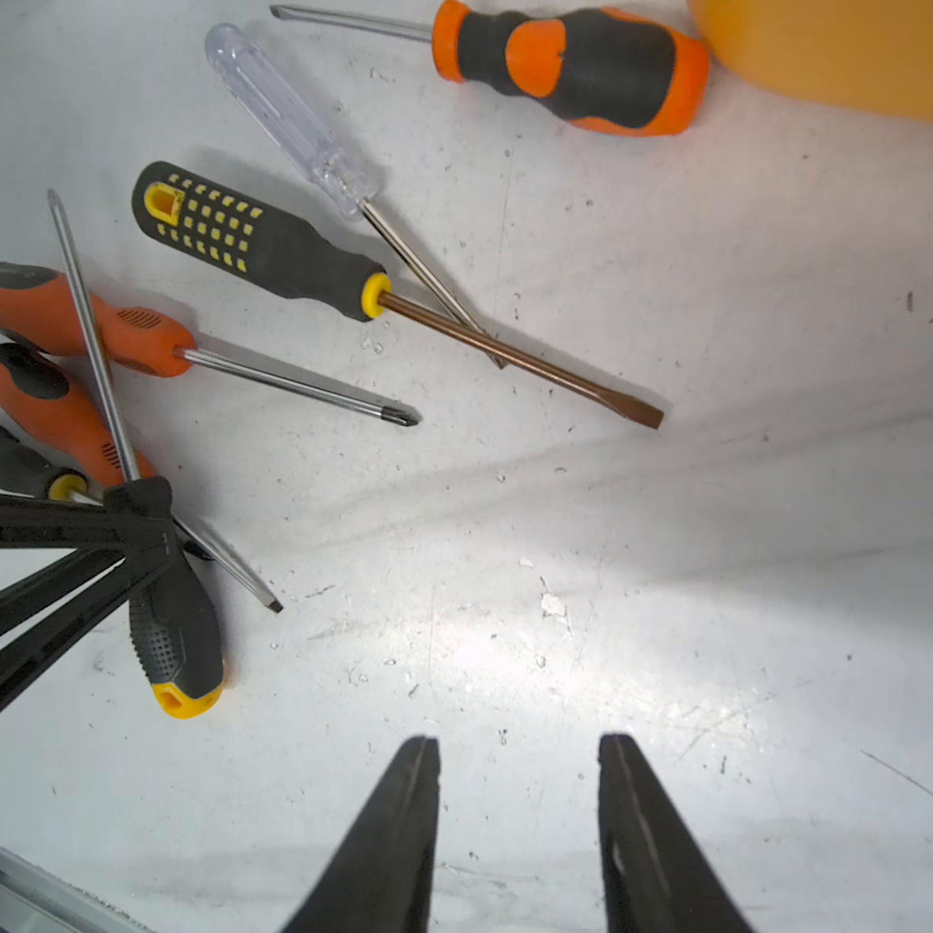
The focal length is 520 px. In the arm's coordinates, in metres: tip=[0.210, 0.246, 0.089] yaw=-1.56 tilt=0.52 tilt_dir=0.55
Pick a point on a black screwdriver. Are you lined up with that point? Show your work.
Black screwdriver: at (170, 623)
Where the gripper would land: (586, 628)
Offset right in the picture ≈ -0.151 m
Offset up in the picture ≈ -0.007 m
Picture right, in the arm's axes = (cos(yaw), sin(yaw)) = (cos(-1.56), sin(-1.56)) = (0.011, -1.000)
Picture up, in the arm's axes = (-sin(yaw), cos(yaw)) = (1.000, 0.011)
Move = offset right × picture right + offset up × picture up = -0.151 × (0.011, -1.000) + (-0.007) × (1.000, 0.011) = (-0.009, 0.151) m
Goal = tip + move = (0.210, 0.246) + (-0.009, 0.151) = (0.201, 0.397) m
Length of the move = √((-0.009)² + 0.151²) = 0.151 m
Lined up (within 0.02 m)? 0.151 ≥ 0.02, so no
